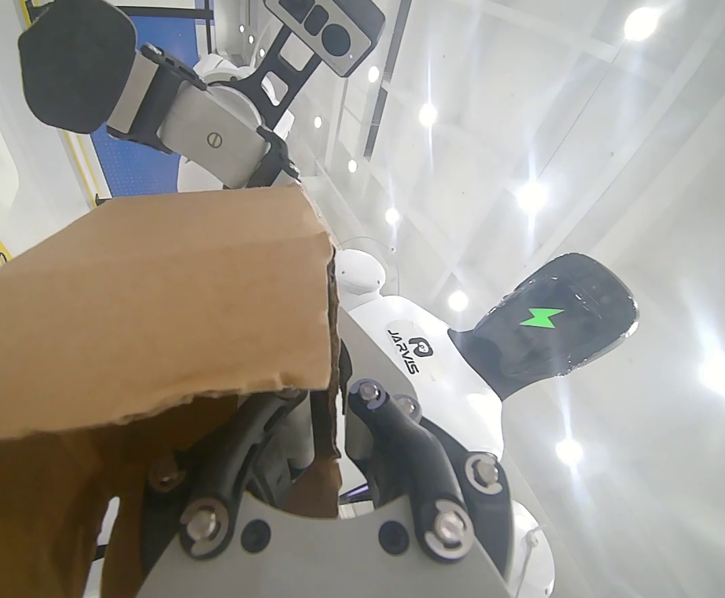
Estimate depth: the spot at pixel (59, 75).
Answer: approx. 12 centimetres
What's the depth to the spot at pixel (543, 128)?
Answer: approx. 345 centimetres
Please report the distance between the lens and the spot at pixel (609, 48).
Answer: approx. 277 centimetres
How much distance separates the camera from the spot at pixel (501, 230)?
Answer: approx. 408 centimetres
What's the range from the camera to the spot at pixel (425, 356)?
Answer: approx. 44 centimetres
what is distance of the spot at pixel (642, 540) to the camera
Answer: approx. 291 centimetres
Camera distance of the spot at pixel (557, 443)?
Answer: approx. 353 centimetres
